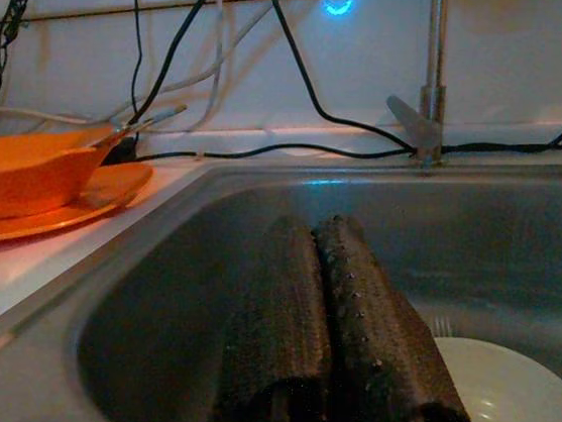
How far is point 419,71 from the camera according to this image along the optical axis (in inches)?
18.75

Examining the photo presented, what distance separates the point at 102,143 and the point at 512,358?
41.9cm

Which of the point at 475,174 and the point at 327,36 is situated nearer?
the point at 475,174

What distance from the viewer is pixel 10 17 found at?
539 mm

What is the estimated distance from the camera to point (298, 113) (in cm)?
53.9

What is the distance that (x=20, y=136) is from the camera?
471 millimetres

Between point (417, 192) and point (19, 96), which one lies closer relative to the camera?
point (417, 192)

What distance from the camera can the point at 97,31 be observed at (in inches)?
21.48

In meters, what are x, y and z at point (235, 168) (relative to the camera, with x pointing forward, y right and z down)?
(0.506, -0.057, -0.055)

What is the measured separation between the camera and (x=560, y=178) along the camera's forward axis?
40.8 cm

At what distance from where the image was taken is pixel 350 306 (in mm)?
66

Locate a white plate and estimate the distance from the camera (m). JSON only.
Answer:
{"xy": [509, 391], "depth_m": 0.339}

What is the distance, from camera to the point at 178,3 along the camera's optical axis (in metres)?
0.497

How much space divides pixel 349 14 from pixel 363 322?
0.490m

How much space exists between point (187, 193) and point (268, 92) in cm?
19.1

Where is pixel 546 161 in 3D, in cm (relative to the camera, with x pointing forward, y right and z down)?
(45.4, 30.5, -5.8)

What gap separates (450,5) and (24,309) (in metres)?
0.503

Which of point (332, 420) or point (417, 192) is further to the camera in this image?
point (417, 192)
